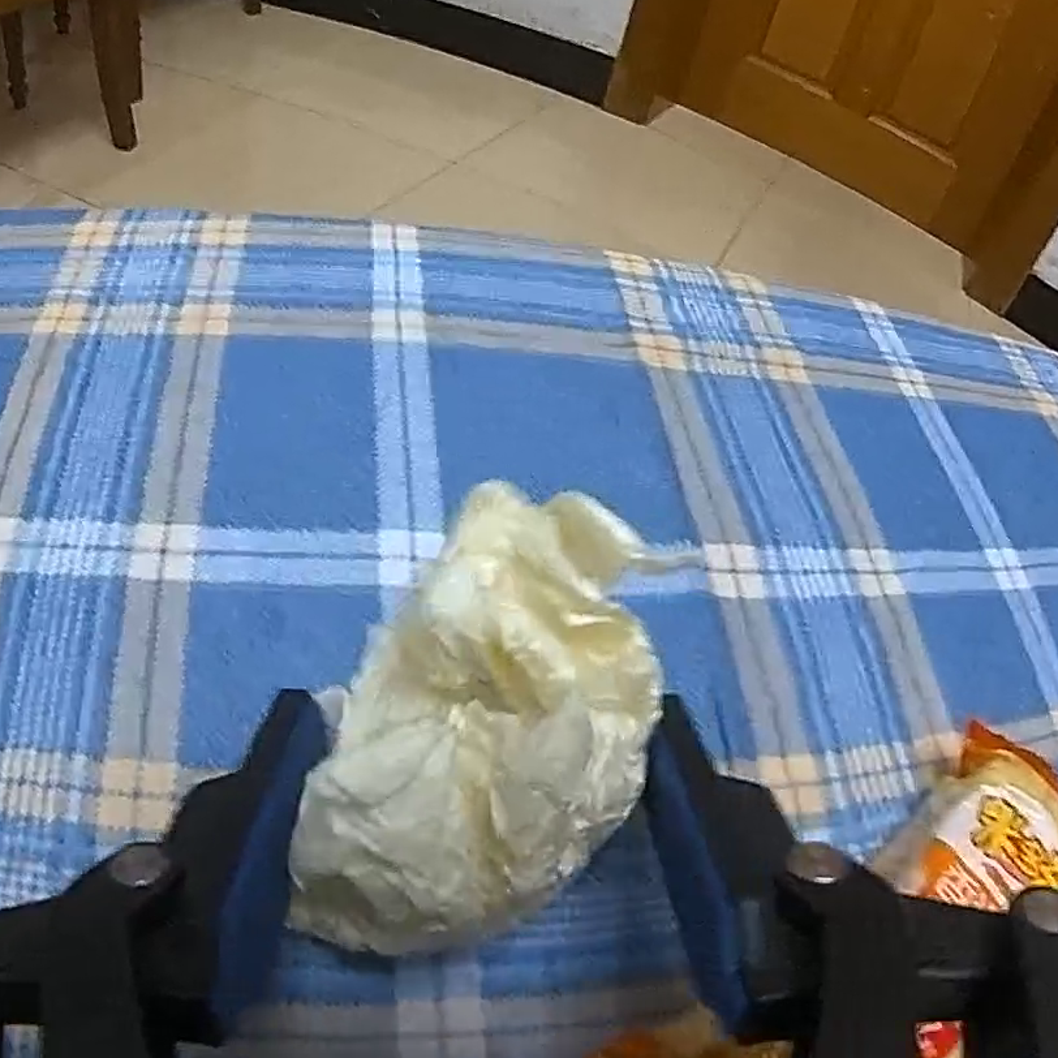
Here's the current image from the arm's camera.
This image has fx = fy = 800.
Along the viewing direction, how far away is the blue plaid tablecloth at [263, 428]? No need to be exact. Approximately 16 cm.
Could you tell me the width of the crumpled cream-coloured wad? No need to be exact. Just about 4 cm.
Work out how far the crumpled cream-coloured wad is from the camera's viewpoint. No need to be exact. Its depth is about 10 cm.
In three-dimensional space, how far apart are the orange snack packet at [994, 843] and the blue plaid tablecloth? No need to be exact. Approximately 16 cm.
